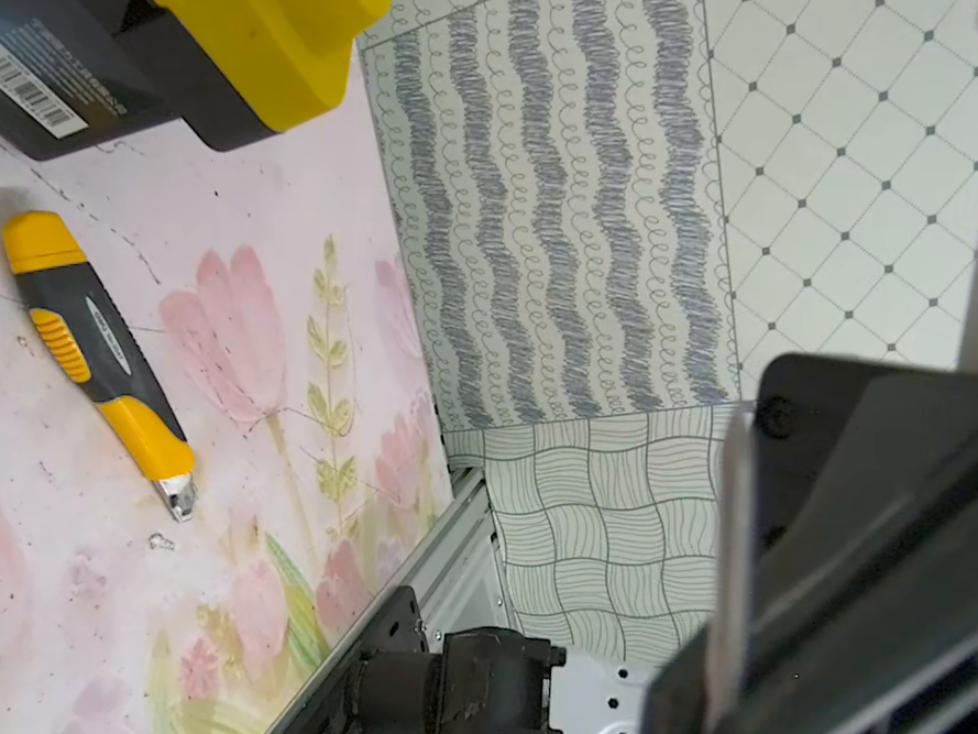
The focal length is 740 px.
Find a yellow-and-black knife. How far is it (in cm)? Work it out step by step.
Position in the image: (76, 318)
Edges: (16, 218), (192, 510)
Span in pixels = √((192 - 16)² + (510 - 218)²) = 341 px
Actual span ≈ 15.4 cm
Distance = focal length · actual span / span in pixels = 740 · 15.4 / 341 = 33.4 cm
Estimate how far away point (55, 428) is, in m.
0.335
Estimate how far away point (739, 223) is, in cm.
60.8
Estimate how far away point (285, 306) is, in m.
0.498
